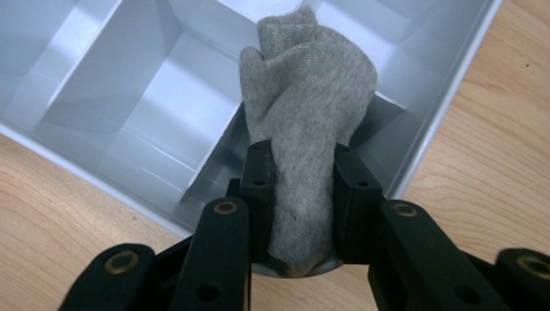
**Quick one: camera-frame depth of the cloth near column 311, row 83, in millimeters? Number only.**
93

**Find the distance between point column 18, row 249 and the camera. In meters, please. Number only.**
0.155

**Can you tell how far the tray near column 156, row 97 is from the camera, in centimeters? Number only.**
16.2

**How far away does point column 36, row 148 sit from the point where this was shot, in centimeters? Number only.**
8.1

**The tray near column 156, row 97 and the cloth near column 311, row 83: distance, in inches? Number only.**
4.2

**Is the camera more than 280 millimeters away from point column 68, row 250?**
No.

